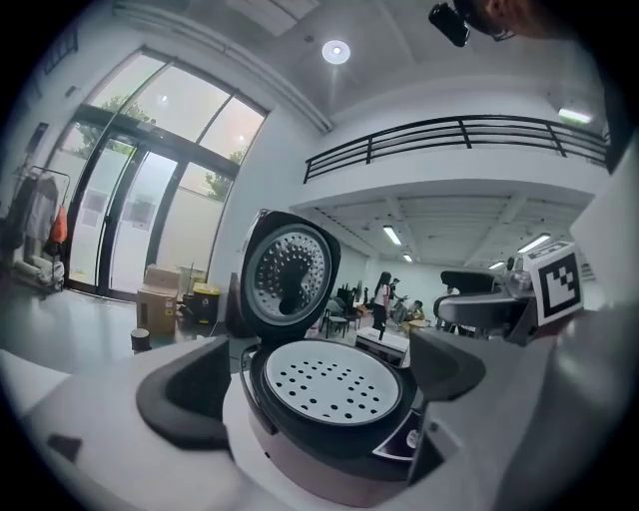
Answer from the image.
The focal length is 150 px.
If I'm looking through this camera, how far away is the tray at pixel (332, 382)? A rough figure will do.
9 inches
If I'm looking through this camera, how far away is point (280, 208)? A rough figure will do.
115 inches
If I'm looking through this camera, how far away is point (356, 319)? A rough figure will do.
174 inches
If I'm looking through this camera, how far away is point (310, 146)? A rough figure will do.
127 inches
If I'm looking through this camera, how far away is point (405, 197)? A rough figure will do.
86 inches
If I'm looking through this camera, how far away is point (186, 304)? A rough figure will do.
65 inches
